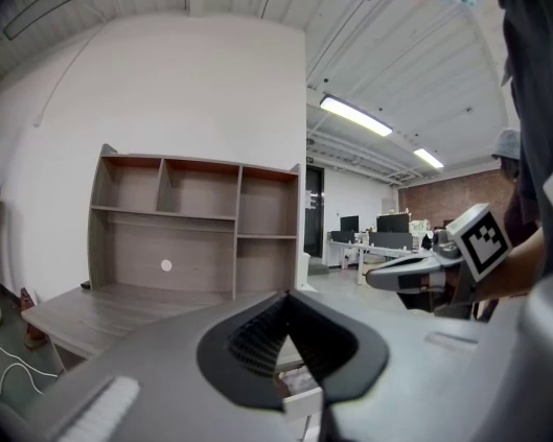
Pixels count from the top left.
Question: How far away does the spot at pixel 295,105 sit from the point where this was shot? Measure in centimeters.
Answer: 81 cm

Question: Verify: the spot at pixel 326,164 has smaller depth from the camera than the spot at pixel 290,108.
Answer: No

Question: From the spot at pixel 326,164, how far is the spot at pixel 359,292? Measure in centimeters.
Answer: 292 cm

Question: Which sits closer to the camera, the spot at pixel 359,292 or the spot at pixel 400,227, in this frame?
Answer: The spot at pixel 400,227

